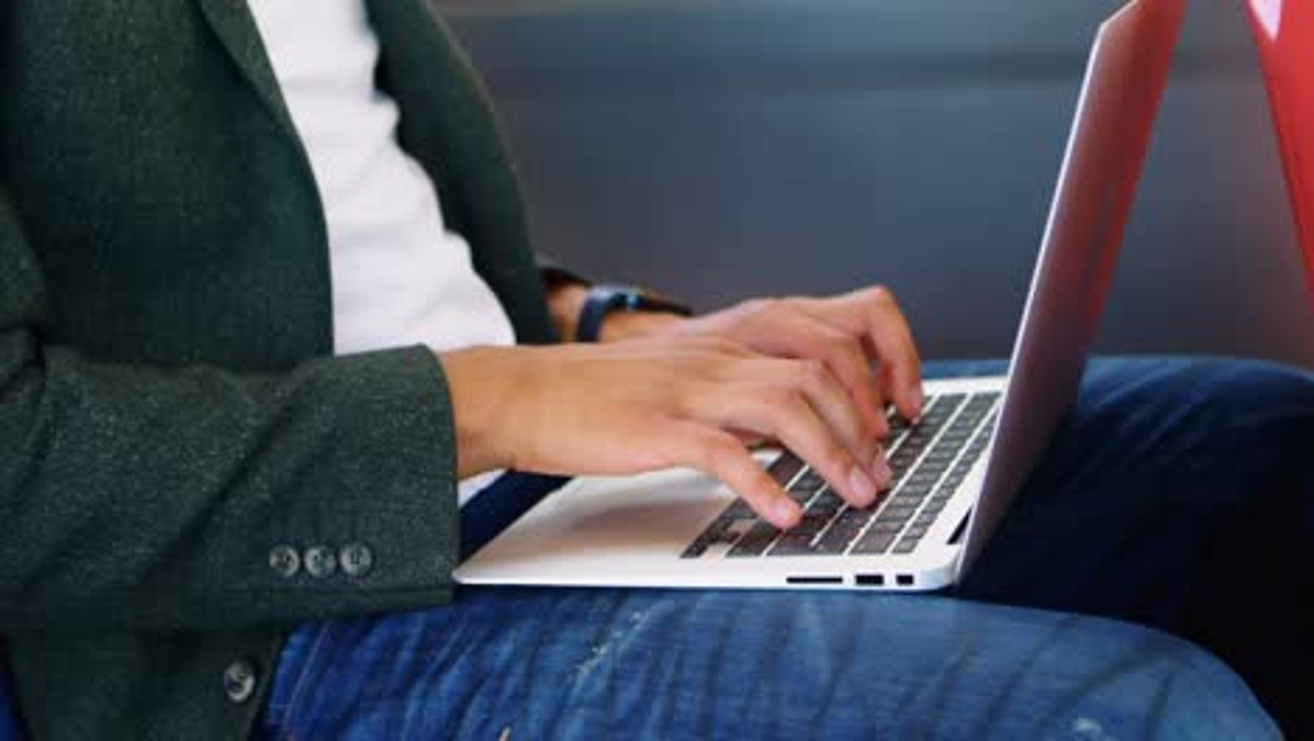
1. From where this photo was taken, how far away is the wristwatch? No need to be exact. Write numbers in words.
six feet
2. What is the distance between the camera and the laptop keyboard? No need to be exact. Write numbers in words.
five feet
